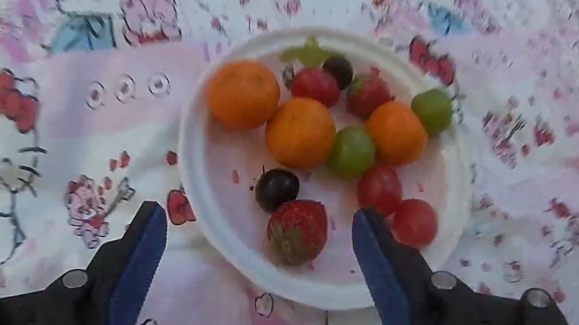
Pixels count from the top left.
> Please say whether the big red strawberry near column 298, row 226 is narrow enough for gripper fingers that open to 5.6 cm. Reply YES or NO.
YES
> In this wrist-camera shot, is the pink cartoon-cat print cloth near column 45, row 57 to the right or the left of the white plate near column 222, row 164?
left
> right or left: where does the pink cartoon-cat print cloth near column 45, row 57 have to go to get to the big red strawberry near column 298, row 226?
right
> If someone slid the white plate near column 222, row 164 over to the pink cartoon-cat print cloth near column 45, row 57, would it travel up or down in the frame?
up
